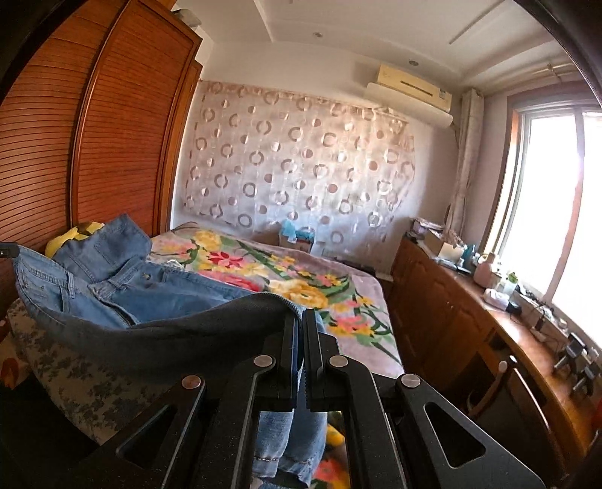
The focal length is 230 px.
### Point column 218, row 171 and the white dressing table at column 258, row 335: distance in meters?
white dressing table not visible

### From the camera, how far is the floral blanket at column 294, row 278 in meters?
roughly 1.14 metres

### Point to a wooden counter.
column 489, row 320

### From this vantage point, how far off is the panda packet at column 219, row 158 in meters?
not in the image

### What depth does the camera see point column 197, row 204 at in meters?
roughly 2.21 metres

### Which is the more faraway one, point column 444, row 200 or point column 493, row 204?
point column 444, row 200

